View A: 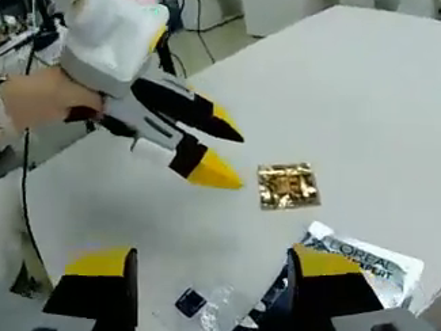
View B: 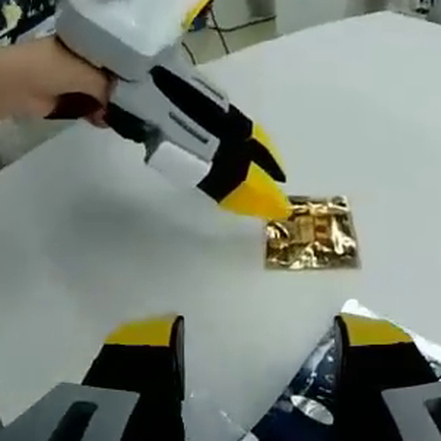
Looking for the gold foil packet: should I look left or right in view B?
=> right
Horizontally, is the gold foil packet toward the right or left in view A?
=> right
